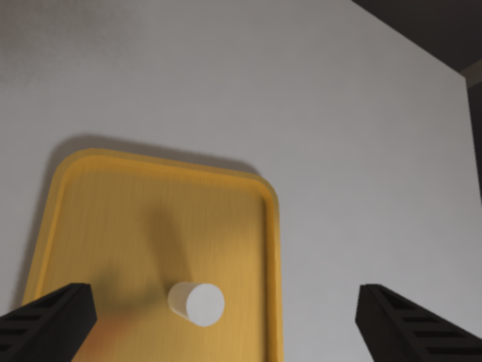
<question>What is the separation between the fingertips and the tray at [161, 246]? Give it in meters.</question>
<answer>The straight-line distance between the gripper tips and the tray at [161, 246] is 0.19 meters.</answer>
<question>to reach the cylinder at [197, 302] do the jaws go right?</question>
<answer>No</answer>
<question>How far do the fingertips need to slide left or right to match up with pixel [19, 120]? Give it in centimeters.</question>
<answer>Compared with the fingertips, pixel [19, 120] sits off to the side by 19 centimeters to the left.</answer>
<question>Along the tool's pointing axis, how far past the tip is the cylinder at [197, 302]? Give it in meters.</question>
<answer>The along-axis distance from the fingertips to the cylinder at [197, 302] works out to 0.09 meters.</answer>
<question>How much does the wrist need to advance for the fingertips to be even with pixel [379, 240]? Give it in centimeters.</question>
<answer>The forward distance from the fingertips along the tool axis to pixel [379, 240] is 27 centimeters.</answer>
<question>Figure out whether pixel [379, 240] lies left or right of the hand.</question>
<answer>Aligning the TCP with pixel [379, 240] requires a shift to the right.</answer>
